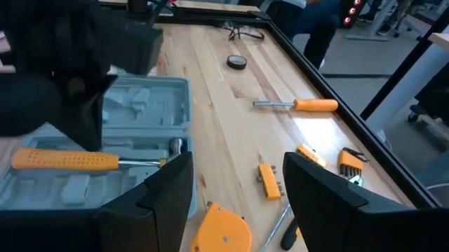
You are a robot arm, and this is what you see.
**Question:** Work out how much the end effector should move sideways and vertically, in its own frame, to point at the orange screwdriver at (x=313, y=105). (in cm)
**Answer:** right: 16.0 cm / down: 6.2 cm

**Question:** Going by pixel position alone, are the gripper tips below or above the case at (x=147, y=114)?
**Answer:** below

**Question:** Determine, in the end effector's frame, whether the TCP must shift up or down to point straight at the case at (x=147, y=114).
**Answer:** down

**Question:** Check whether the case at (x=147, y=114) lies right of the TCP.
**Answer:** no

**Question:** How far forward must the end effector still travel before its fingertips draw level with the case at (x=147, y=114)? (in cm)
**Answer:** 24.0 cm

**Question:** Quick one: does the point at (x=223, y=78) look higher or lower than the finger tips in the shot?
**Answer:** higher

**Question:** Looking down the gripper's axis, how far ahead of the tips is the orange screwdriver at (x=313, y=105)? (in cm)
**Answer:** 32.1 cm

